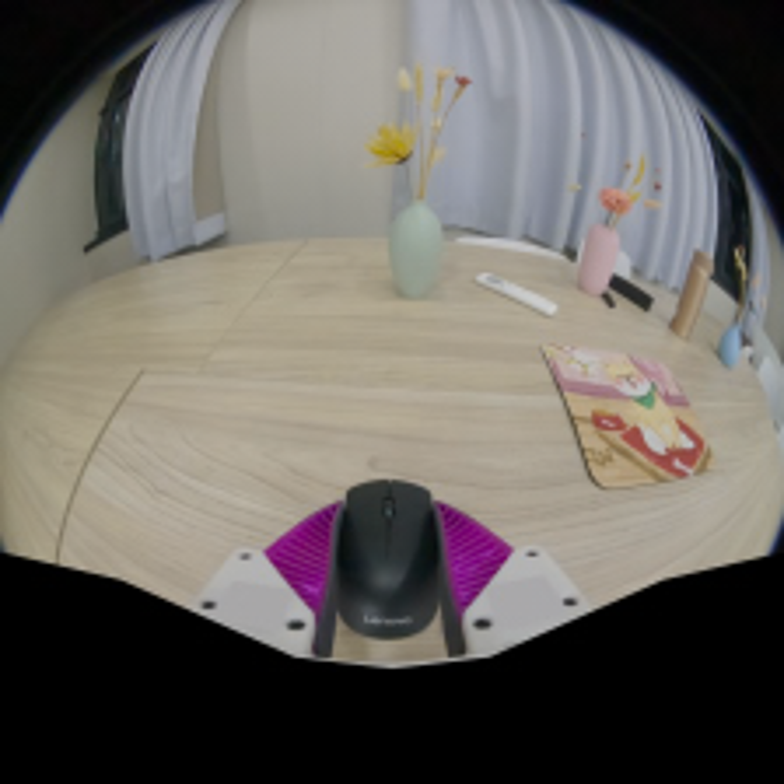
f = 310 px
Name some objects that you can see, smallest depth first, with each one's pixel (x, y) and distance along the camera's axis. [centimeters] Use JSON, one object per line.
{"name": "cartoon mouse pad", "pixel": [631, 418], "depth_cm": 25.8}
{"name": "yellow flower", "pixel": [393, 145], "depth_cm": 26.6}
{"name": "light green vase", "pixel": [414, 236], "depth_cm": 34.4}
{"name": "pink vase", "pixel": [600, 253], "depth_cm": 42.7}
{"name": "white remote control", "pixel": [491, 281], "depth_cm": 45.8}

